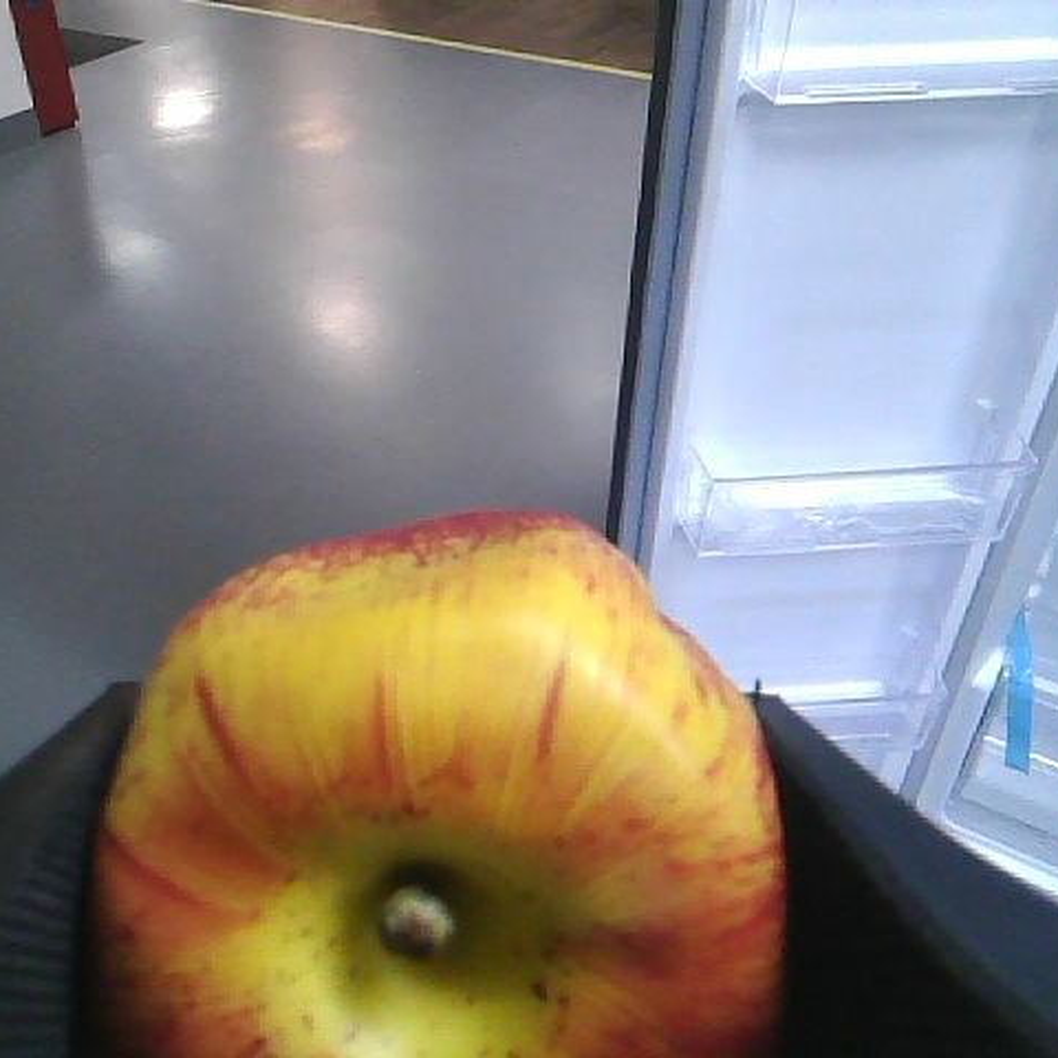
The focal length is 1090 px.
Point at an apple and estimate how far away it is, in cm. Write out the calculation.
Pixel: (439, 805)
Edge pixels: (113, 784), (772, 784)
Span in pixels = 772 − 113 = 659 px
Physical span ≈ 5.6 cm
Depth = focal length × physical span / span in pixels = 1090 × 5.6 / 659 = 9.3 cm
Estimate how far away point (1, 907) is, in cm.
7.4
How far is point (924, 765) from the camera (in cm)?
124.2
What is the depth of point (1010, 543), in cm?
102.1
